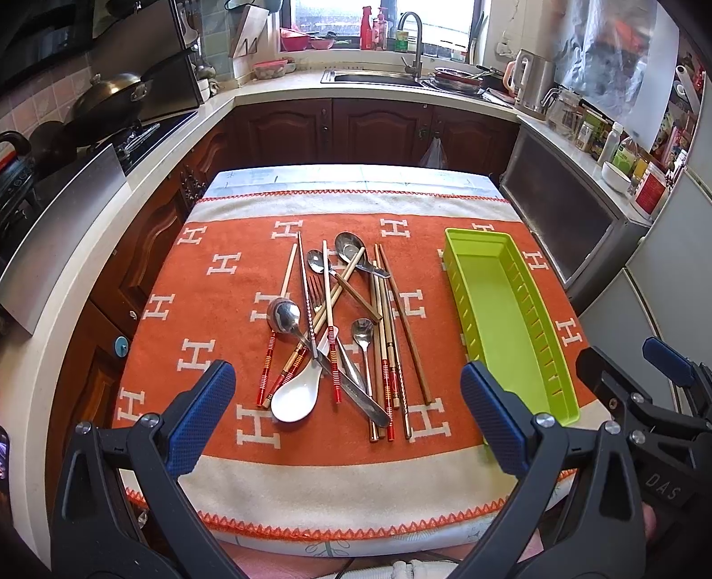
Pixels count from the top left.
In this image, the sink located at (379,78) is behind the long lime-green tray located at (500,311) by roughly 24.2in.
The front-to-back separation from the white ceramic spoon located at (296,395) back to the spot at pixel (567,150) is 13.8in.
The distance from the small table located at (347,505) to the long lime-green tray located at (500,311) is 12.1in.
